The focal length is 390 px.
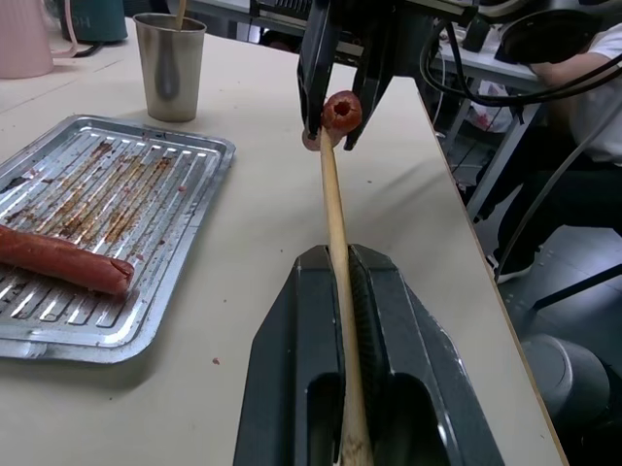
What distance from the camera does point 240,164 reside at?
33.3 centimetres

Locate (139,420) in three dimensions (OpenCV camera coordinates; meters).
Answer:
(-0.067, 0.074, 0.151)

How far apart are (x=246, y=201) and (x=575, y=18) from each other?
0.859 ft

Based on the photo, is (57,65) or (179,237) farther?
(57,65)

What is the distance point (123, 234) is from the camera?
22.9 centimetres

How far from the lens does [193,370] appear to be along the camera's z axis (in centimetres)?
17.3

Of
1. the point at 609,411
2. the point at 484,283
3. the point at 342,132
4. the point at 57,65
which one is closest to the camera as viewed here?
the point at 342,132

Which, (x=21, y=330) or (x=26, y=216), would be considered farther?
(x=26, y=216)

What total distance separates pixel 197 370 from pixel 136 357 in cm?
2.8

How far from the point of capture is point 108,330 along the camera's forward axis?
0.572 ft

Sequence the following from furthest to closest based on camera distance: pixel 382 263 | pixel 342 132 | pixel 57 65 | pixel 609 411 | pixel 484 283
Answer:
pixel 57 65
pixel 609 411
pixel 484 283
pixel 342 132
pixel 382 263

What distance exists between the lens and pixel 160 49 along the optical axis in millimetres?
332

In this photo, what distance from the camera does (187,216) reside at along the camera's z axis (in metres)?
0.252

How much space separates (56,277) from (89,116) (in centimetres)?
20.2

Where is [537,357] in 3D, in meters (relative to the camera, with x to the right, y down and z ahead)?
(0.231, 0.122, 0.377)

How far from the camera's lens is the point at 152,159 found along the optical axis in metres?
0.305

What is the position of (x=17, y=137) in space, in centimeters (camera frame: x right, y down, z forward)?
(-23.1, -7.9, 30.1)

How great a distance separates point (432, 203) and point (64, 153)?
304 millimetres

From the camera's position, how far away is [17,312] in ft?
0.577

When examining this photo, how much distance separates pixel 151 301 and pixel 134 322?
0.048 feet

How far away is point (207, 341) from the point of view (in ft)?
0.611

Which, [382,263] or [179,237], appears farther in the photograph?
[179,237]
